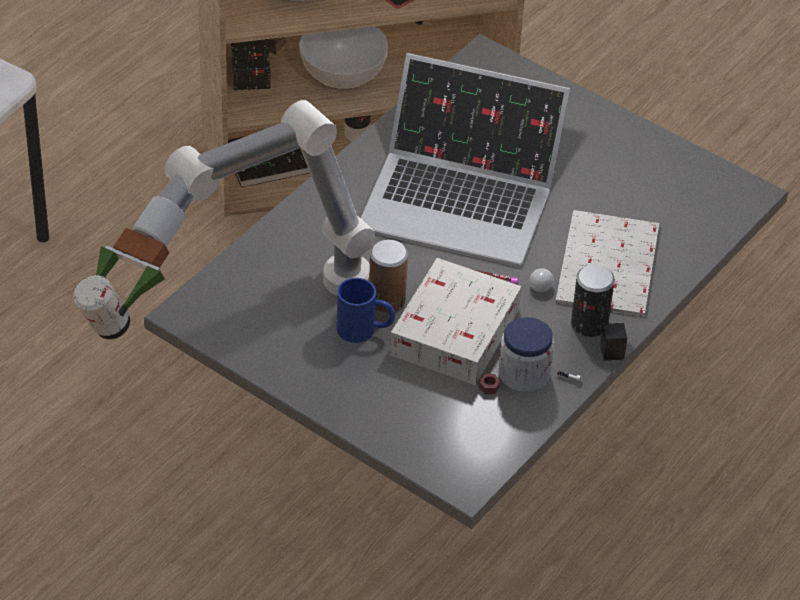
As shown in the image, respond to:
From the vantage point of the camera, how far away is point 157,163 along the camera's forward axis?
557.1 centimetres

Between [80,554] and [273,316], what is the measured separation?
0.82 m

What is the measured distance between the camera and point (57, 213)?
5.45 metres

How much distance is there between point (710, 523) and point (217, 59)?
4.686 ft

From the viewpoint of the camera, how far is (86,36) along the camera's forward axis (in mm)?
5871

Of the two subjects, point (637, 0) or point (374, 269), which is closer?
point (374, 269)

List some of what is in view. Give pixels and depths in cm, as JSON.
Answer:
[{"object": "mug", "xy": [359, 310], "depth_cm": 416.2}, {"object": "can", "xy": [389, 273], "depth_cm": 419.7}]

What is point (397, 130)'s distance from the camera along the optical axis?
452.7cm

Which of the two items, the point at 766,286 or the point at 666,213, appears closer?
the point at 666,213

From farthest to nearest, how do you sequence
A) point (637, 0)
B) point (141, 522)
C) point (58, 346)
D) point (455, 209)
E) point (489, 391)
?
1. point (637, 0)
2. point (58, 346)
3. point (141, 522)
4. point (455, 209)
5. point (489, 391)

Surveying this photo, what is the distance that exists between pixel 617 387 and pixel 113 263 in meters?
1.53

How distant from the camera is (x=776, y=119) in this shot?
5748mm

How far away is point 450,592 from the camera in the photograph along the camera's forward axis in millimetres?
4755

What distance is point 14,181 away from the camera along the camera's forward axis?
5.51 meters

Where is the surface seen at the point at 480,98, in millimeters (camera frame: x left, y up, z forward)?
(-148, 371, 4477)

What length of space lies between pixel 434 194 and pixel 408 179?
61 mm

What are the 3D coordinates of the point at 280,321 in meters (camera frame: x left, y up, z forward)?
(0.209, -0.038, 4.249)

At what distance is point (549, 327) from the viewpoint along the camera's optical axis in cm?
412.3
